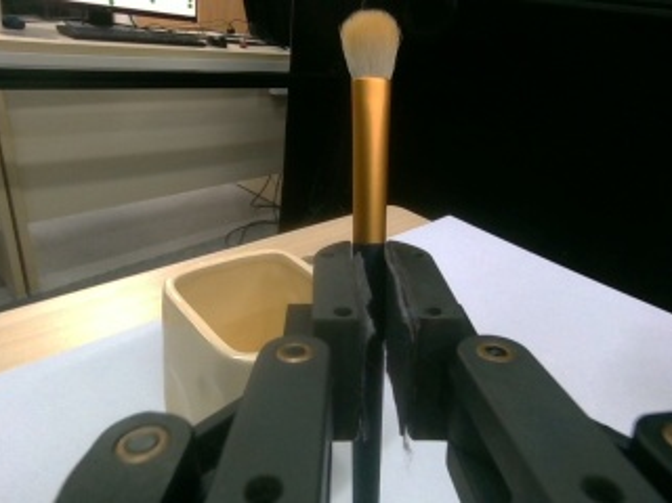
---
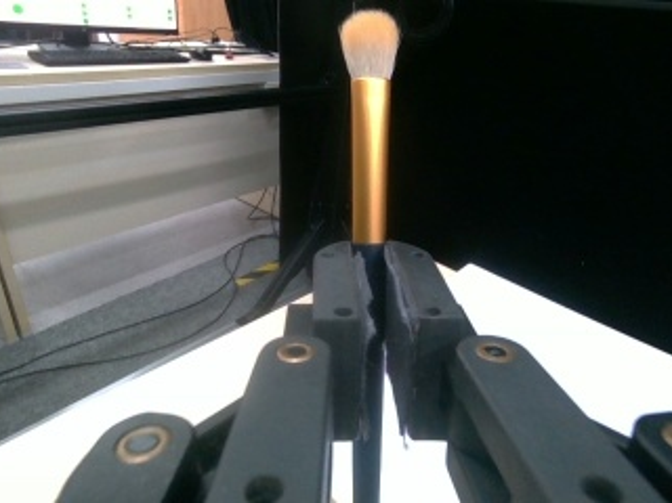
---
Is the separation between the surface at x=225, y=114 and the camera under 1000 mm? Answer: No
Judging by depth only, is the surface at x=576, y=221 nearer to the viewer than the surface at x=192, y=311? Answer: Yes
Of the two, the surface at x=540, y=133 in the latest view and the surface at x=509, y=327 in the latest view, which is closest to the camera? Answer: The surface at x=509, y=327 in the latest view
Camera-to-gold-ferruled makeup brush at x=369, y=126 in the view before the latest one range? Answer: 85 mm
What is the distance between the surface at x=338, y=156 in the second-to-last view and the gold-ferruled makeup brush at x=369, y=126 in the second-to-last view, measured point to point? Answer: 1438 mm
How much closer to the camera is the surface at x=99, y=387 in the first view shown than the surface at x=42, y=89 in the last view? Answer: 735 mm
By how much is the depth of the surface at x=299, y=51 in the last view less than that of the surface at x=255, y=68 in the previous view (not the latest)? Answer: 352 mm
